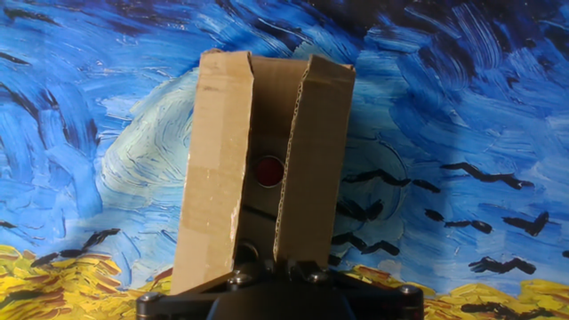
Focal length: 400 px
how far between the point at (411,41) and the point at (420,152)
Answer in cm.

roughly 11.4cm

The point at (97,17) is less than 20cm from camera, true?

no

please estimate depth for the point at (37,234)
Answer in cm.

roughly 42.5cm

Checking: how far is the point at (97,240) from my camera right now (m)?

roughly 0.423m

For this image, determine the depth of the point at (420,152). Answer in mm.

roughly 415mm

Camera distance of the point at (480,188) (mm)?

roughly 416mm

